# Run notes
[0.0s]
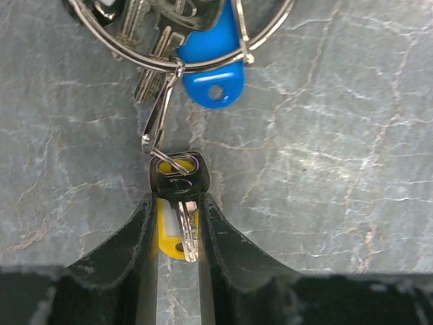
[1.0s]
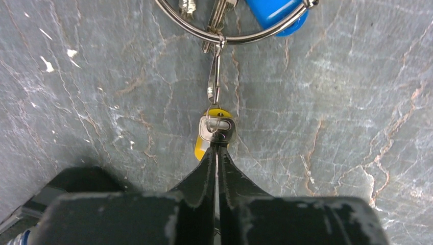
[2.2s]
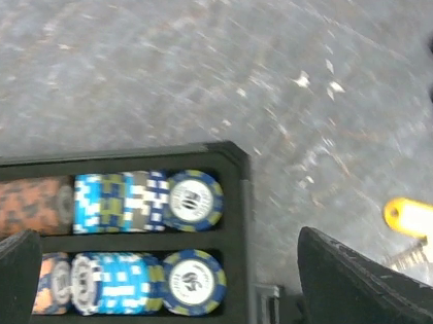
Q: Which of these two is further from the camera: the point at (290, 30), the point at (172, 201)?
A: The point at (290, 30)
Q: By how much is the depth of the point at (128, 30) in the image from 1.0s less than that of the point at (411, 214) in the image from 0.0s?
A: 3.0 cm
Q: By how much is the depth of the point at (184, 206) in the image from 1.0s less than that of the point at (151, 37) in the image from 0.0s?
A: 9.1 cm
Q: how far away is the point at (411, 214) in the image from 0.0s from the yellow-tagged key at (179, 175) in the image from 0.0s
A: 9.6 cm
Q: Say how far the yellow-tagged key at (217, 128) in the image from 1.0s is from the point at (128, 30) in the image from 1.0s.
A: 7.3 cm
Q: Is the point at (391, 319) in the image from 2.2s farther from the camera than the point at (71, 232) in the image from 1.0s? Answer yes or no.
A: Yes
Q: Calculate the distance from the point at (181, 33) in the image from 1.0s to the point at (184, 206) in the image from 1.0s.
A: 10.2 cm
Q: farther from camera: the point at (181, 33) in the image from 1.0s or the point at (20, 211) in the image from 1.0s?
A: The point at (20, 211) in the image from 1.0s
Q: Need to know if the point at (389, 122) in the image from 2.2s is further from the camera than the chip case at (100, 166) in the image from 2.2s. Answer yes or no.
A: Yes
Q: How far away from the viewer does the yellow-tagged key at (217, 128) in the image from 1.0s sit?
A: 12.7 cm
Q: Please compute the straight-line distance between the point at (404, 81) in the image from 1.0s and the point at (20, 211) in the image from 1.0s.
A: 24.7 cm
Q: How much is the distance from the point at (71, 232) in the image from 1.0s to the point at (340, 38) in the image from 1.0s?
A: 11.7 cm
